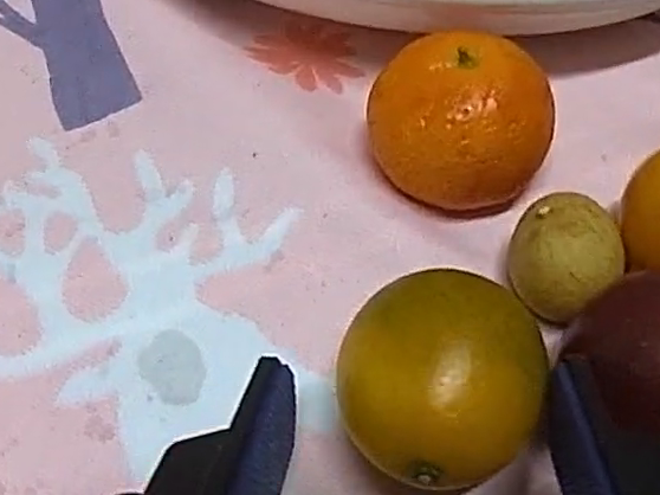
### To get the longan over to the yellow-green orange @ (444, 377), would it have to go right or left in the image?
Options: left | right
left

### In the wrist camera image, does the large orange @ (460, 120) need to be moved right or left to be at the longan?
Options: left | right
right

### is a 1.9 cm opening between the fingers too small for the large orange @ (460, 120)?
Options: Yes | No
Yes

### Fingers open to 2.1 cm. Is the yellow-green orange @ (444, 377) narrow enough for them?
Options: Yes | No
No

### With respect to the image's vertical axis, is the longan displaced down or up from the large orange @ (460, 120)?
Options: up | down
down

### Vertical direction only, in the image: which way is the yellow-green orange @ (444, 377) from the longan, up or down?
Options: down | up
down

